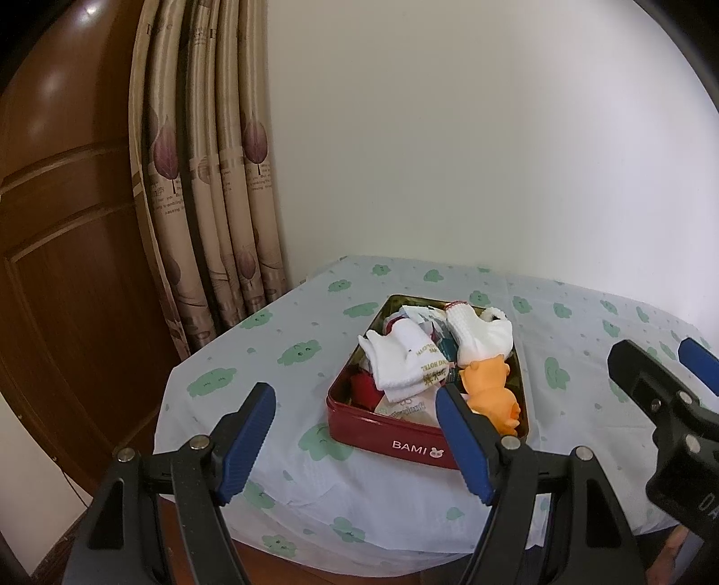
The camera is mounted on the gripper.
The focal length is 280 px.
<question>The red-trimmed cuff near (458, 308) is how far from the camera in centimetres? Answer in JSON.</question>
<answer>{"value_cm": 29.6}</answer>
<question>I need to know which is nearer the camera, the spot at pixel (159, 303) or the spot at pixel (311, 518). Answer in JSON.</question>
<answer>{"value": "spot at pixel (311, 518)"}</answer>
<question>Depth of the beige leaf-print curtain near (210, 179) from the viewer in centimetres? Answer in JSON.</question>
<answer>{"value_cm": 59.5}</answer>
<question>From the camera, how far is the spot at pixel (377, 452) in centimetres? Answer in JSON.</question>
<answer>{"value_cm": 22.3}</answer>
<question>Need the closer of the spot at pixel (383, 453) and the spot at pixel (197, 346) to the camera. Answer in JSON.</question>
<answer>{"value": "spot at pixel (383, 453)"}</answer>
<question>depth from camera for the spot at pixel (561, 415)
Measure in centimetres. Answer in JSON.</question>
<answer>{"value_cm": 23.6}</answer>
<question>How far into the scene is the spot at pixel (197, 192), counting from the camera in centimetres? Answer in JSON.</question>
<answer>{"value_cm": 56.9}</answer>
